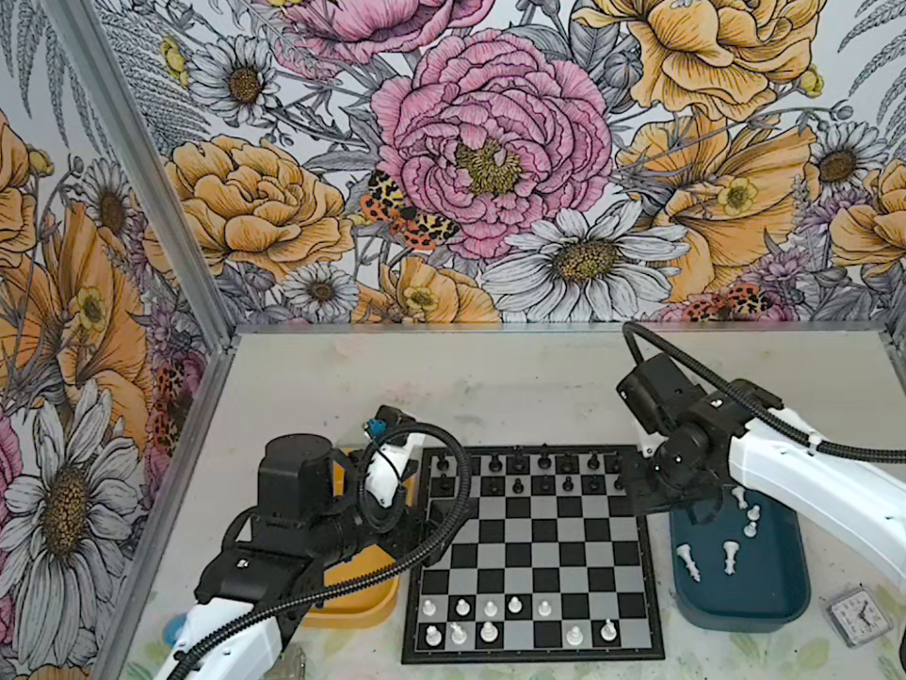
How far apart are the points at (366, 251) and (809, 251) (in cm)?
71.9
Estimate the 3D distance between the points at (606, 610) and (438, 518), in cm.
30.9
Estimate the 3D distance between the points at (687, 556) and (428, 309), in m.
0.61
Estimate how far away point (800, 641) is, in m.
0.89
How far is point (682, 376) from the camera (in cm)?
70.4
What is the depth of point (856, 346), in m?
1.23
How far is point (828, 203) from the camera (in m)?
1.10
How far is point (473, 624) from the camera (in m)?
0.88
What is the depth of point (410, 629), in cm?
87.9
